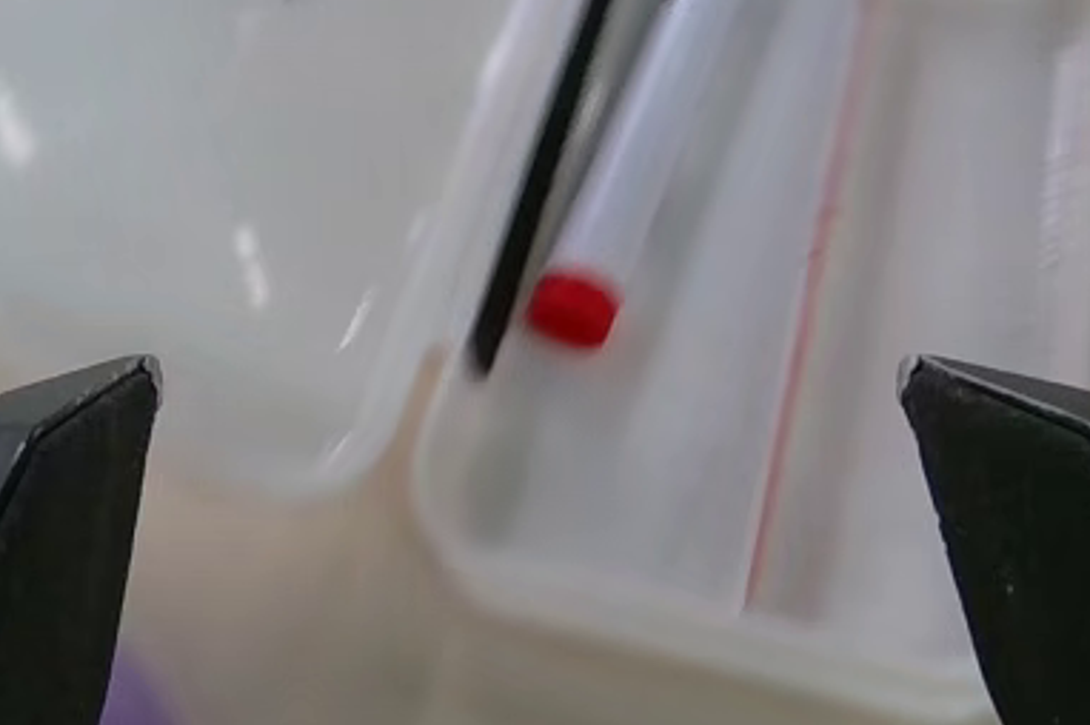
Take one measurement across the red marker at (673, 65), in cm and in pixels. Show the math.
Actual size ~ 1.3 cm
Edges: (643, 53), (708, 81)
Size in pixels = sqrt((708 - 643)**2 + (81 - 53)**2) = 71 px
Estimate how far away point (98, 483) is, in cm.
8.8
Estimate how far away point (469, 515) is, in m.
0.168
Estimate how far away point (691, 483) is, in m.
0.165
